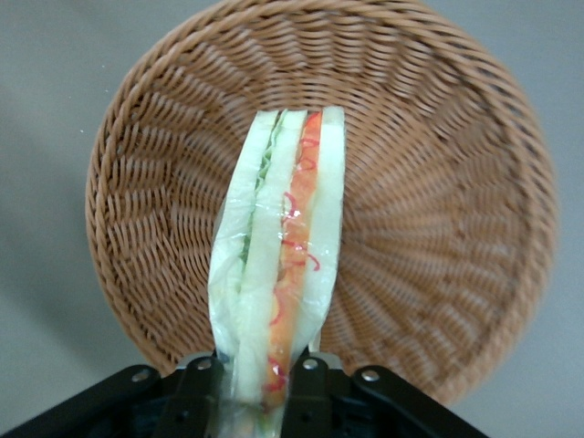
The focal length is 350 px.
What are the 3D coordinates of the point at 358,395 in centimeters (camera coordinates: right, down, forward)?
(1.9, 5.2, 10.6)

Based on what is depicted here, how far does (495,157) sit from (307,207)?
0.429ft

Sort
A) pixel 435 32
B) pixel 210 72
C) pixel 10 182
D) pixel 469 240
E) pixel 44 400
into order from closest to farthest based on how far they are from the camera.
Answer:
pixel 435 32, pixel 210 72, pixel 469 240, pixel 10 182, pixel 44 400

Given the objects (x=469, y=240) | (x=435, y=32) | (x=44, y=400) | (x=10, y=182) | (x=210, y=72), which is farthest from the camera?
(x=44, y=400)

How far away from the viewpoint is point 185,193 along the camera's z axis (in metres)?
0.268

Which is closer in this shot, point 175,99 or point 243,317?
point 243,317

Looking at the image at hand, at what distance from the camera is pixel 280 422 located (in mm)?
123

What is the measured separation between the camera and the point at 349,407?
0.347ft

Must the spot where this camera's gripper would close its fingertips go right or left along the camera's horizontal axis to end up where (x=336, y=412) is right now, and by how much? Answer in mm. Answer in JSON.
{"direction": "right", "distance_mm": 25}

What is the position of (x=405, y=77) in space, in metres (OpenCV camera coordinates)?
(0.068, -0.090, 0.217)

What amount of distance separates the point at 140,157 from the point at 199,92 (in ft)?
0.196

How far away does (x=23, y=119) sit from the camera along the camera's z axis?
0.926 ft

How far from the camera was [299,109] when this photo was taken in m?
0.244

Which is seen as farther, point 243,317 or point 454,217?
point 454,217

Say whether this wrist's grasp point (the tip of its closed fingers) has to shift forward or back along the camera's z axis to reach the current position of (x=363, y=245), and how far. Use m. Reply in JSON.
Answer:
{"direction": "forward", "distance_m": 0.097}

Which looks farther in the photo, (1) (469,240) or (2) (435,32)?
(1) (469,240)

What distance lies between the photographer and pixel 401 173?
24.4cm

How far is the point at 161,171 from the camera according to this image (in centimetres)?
25.9

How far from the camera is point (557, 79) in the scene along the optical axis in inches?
9.22

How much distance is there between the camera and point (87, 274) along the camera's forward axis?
1.017ft

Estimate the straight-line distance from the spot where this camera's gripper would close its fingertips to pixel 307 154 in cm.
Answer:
8.6

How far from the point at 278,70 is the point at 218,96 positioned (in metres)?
0.045

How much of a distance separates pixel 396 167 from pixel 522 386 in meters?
0.213

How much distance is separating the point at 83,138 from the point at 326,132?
0.215 m

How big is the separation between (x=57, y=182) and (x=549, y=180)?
0.353m

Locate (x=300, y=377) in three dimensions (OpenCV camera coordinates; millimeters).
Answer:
(2, 48, 111)

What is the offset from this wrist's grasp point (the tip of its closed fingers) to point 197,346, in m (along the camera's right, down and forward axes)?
(-0.063, 0.042, 0.110)
